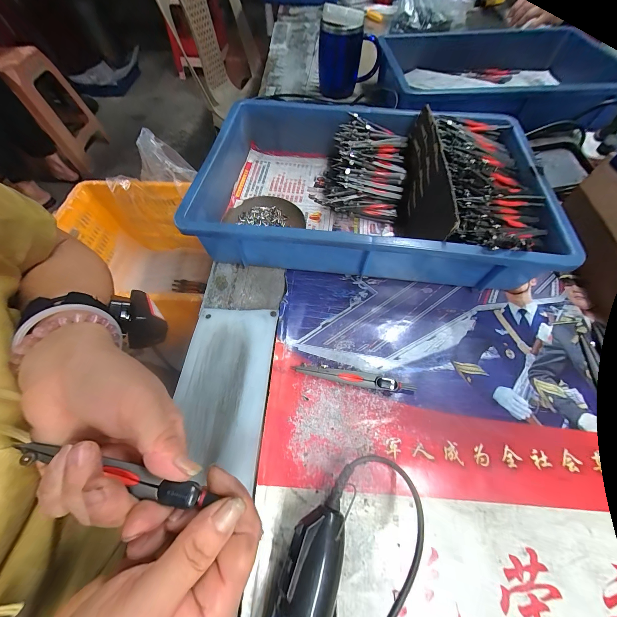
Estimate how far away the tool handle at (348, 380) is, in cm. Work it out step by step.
Endpoints: (293, 367), (415, 389)
Physical size ~ 13.2 cm
Size in the image = sqrt((415 - 293)**2 + (389 - 367)**2) = 124 px
Focal length ~ 260 px
Depth = focal length * physical size / size in the image = 260 * 13.2 / 124 = 27.7 cm
